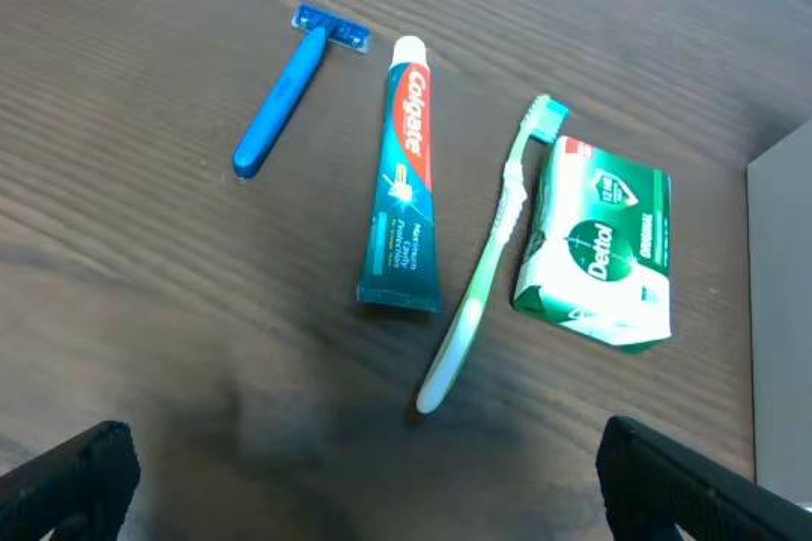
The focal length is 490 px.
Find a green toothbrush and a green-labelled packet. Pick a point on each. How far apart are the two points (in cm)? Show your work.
Green toothbrush: pixel (548, 113), depth ~ 25.4 cm
Green-labelled packet: pixel (594, 275), depth ~ 18.7 cm
Gap in the image plane ~ 8.5 cm
Depth gap = 25.4 - 18.7 = 6.7 cm
Distance = sqrt(gap in the image plane**2 + depth gap**2) = sqrt(8.5**2 + 6.7**2) = 10.8 cm
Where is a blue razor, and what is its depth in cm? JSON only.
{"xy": [327, 27], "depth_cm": 25.6}
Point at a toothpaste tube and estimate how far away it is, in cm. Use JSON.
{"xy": [400, 280], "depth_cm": 19.4}
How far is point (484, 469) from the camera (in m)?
0.175
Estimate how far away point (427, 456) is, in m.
0.174
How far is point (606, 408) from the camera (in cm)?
19.4
